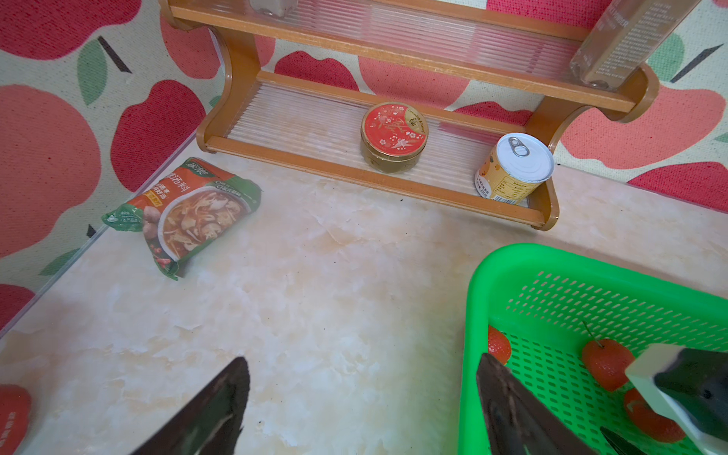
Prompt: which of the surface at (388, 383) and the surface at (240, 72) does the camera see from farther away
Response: surface at (240, 72)

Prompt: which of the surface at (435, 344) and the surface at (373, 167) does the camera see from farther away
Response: surface at (373, 167)

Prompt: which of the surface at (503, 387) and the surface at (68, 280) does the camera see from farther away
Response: surface at (68, 280)

